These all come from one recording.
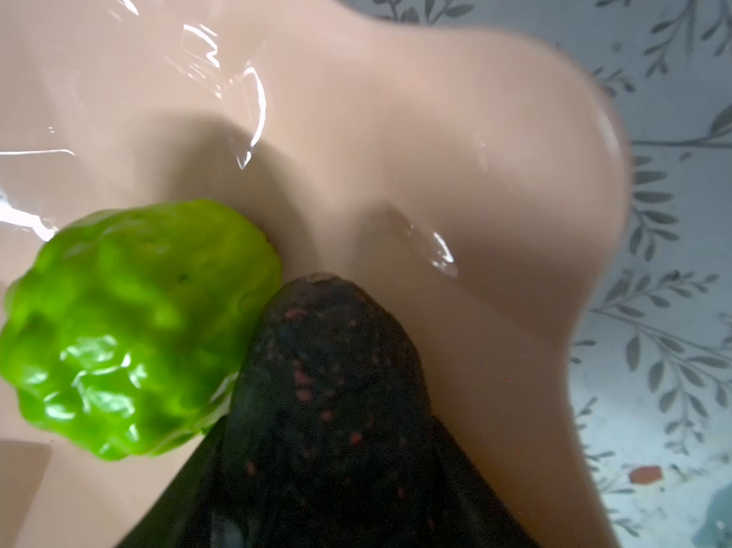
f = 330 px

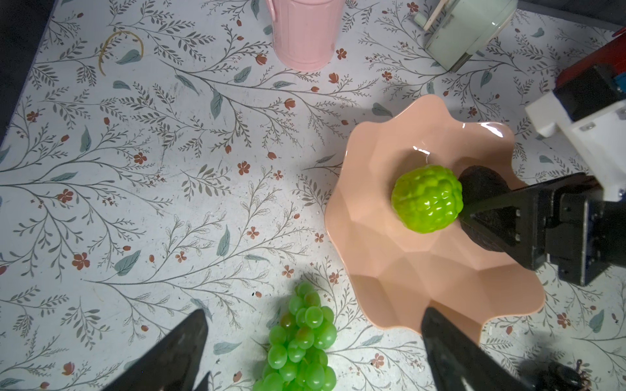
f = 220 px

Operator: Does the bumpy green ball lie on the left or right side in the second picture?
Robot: Right.
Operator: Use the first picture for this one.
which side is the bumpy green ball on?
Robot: Left.
